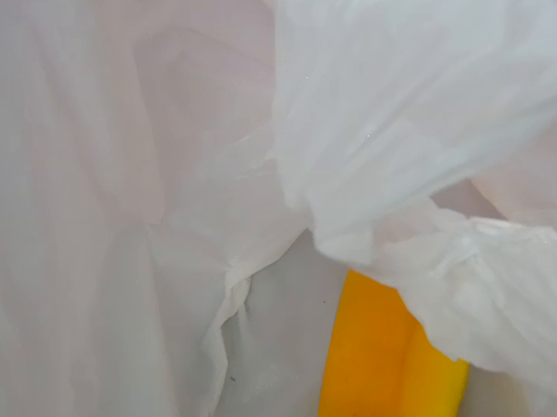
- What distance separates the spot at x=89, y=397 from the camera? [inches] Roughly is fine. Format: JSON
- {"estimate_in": 9}
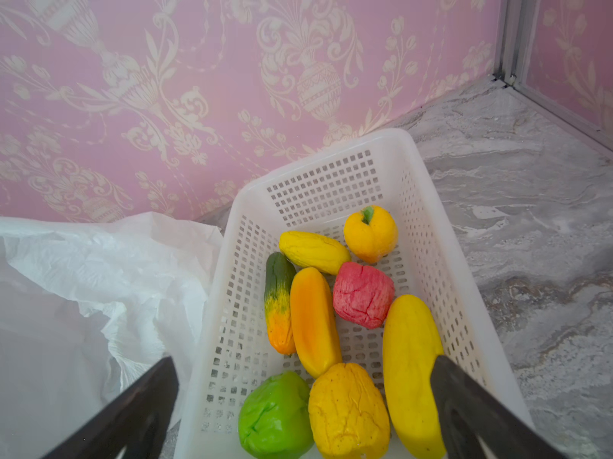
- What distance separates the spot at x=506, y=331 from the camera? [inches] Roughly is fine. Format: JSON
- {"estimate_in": 10}
